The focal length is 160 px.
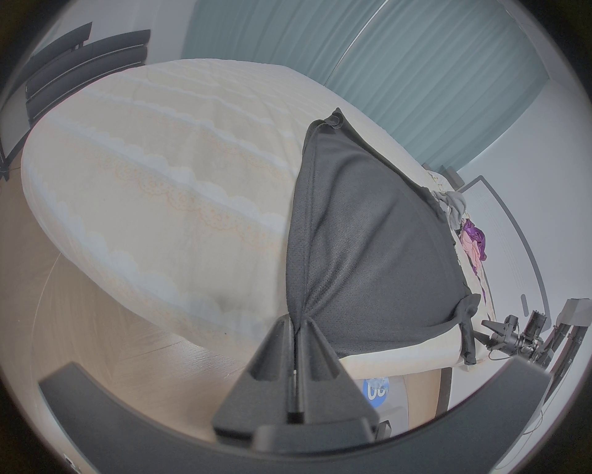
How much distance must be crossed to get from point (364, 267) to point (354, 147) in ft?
0.854

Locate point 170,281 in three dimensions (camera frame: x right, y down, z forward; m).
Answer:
(-0.075, 0.026, 0.079)

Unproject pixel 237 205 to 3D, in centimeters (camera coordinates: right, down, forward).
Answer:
(-4.4, -2.4, 11.9)

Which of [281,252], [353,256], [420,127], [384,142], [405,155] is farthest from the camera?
[420,127]

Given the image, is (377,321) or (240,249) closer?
(240,249)

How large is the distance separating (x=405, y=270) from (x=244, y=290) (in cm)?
18.7

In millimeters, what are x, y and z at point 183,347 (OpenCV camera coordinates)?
(-309, 307, 335)

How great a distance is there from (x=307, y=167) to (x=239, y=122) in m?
0.107

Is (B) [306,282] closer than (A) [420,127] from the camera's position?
Yes

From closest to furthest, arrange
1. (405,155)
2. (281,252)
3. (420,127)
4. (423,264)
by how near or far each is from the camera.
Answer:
(281,252) < (423,264) < (405,155) < (420,127)

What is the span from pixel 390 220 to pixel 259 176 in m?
0.184

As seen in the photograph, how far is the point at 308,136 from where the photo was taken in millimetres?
225

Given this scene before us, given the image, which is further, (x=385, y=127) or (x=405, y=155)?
(x=385, y=127)

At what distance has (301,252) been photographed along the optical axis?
11.5cm

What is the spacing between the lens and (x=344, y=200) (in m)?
0.178

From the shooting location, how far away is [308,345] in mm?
66

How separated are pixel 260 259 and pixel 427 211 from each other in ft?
1.497

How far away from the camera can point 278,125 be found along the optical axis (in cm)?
21.0

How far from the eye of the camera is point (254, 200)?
128 mm

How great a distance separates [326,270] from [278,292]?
42mm

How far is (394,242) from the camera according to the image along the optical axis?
7.35 inches

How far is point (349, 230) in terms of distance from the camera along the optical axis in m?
0.155

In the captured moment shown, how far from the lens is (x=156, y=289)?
0.075 m
